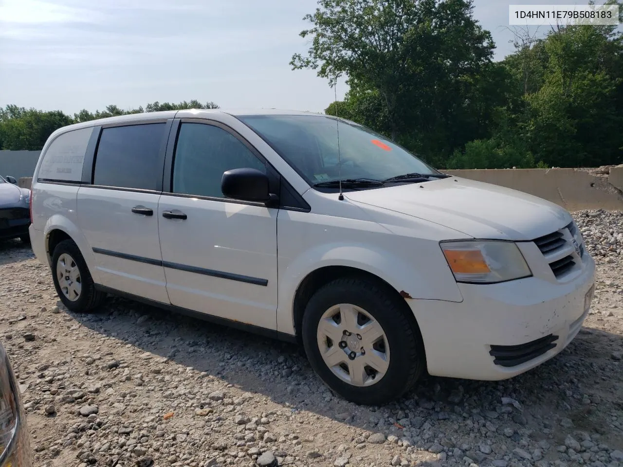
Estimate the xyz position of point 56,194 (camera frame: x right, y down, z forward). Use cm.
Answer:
(-241, -37, 479)

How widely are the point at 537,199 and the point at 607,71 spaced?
109ft

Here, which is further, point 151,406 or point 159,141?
point 159,141

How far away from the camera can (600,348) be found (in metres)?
3.57

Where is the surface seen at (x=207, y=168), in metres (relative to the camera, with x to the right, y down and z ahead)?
(-0.75, -0.47, 3.64)

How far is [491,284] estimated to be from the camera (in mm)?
2504

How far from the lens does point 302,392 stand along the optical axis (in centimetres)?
322

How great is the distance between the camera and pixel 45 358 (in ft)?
12.9

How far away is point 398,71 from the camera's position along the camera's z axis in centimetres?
3722

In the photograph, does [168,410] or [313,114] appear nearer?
[168,410]

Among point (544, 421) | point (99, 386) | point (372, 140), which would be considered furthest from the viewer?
point (372, 140)

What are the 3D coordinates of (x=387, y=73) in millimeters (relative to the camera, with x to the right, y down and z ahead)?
(5509, -11637, 36875)

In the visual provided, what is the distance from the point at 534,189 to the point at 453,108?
3045 cm

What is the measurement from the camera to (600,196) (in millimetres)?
8766

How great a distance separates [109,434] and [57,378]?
98 centimetres

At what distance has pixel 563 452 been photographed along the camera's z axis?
98.4 inches

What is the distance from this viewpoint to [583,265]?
3.04 meters

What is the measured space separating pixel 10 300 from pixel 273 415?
13.2 feet

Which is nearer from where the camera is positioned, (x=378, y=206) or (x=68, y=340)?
(x=378, y=206)

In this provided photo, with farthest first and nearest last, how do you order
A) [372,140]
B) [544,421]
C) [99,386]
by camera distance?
1. [372,140]
2. [99,386]
3. [544,421]

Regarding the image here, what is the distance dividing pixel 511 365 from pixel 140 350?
2.78 metres

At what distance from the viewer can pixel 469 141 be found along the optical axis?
3525 centimetres

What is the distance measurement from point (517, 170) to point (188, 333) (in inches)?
299
